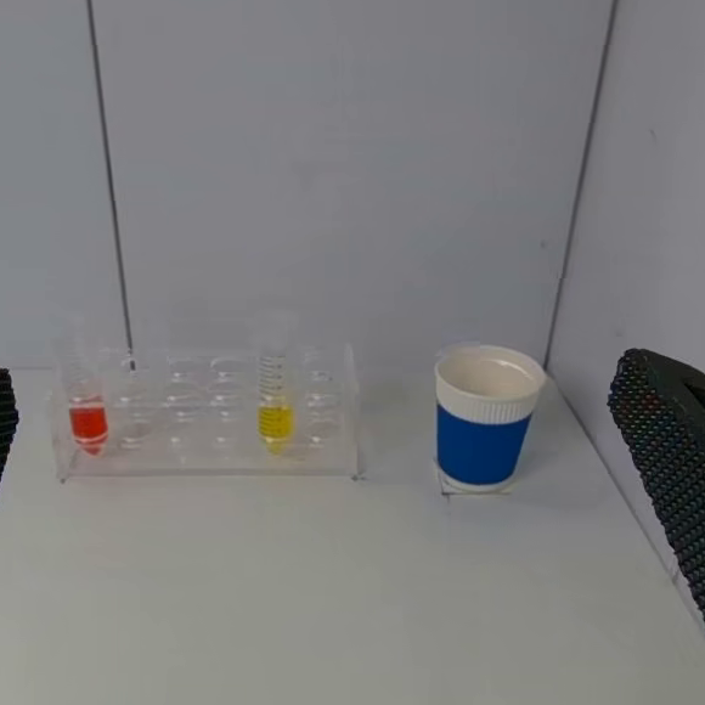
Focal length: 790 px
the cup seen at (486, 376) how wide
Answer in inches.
Around 2.5in
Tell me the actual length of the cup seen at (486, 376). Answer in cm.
Around 10.8cm
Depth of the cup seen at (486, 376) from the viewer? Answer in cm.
Around 59.1cm
